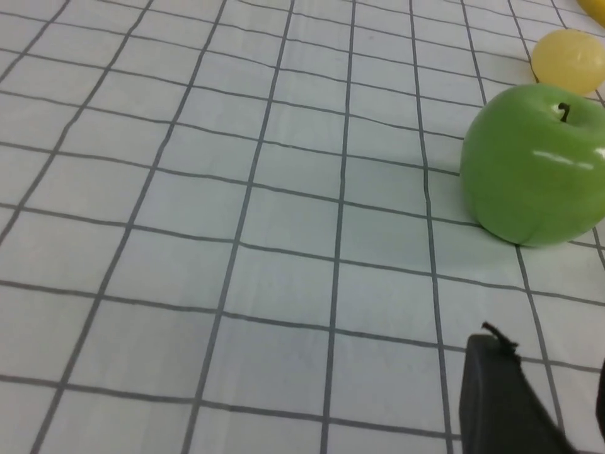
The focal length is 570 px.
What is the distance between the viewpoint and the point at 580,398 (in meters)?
0.246

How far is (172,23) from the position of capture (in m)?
0.417

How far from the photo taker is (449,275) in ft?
0.935

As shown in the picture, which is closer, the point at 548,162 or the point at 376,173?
the point at 548,162

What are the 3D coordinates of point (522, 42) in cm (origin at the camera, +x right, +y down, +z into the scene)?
(19.2, -16.1, 49.2)

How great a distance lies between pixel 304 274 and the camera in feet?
0.887

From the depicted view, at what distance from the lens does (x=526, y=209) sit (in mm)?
276

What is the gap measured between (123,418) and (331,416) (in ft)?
0.254

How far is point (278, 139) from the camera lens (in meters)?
0.340

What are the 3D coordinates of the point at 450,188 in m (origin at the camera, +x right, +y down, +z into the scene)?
(0.088, -0.023, 0.333)

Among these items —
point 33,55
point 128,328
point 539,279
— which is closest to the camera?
point 128,328

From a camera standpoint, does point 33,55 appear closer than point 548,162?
No

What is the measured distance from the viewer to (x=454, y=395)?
0.779ft

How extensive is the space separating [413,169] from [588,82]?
17.8 cm

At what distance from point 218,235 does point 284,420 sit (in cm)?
9.9

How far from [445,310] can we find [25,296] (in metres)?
0.184

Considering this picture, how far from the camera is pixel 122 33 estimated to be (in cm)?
39.6

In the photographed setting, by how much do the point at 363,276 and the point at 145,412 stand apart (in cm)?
11.6

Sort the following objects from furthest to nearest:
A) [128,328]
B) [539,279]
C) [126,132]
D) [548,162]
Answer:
[126,132]
[539,279]
[548,162]
[128,328]

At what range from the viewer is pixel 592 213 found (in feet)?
0.891

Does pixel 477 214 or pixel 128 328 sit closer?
pixel 128 328

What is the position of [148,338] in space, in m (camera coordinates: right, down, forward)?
(-0.062, 0.046, 0.235)
